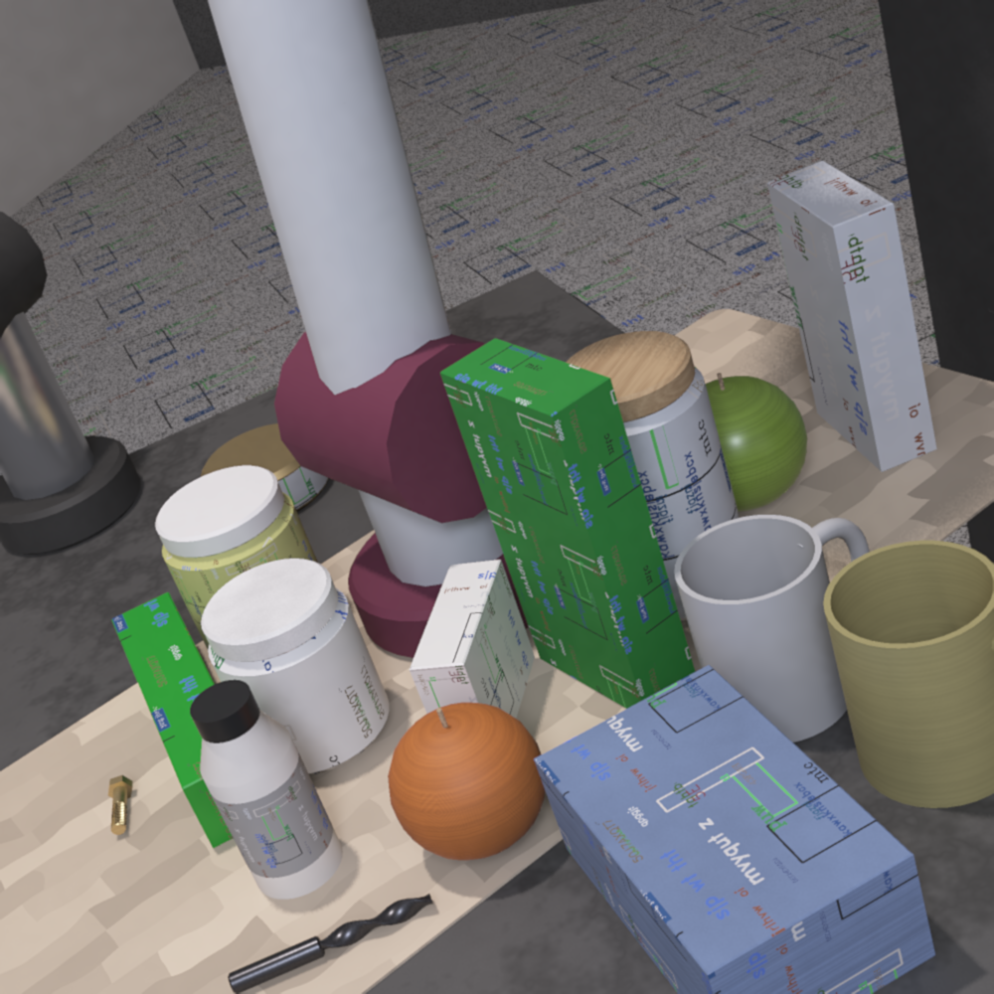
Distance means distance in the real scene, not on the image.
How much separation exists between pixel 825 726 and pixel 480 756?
6.75 inches

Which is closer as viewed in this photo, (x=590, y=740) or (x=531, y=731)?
(x=590, y=740)

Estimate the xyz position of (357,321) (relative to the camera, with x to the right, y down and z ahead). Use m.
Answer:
(-0.072, -0.091, 0.856)

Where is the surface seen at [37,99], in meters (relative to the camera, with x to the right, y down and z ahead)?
(-1.142, -0.986, 4.109)

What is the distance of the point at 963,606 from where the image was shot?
75.6 cm

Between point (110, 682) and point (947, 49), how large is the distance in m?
0.822

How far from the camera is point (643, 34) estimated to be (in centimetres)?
378.7

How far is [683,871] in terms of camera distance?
66.9cm

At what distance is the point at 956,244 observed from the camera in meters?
1.444

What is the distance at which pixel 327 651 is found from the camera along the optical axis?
0.849 metres

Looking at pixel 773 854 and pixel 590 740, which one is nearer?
pixel 773 854

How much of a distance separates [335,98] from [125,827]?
0.398 metres

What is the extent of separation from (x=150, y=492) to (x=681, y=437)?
514 mm

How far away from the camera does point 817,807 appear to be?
2.220 ft

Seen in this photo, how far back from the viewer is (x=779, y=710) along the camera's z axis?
78.8cm

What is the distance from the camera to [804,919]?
63.2 cm

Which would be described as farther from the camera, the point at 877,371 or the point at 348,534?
the point at 348,534
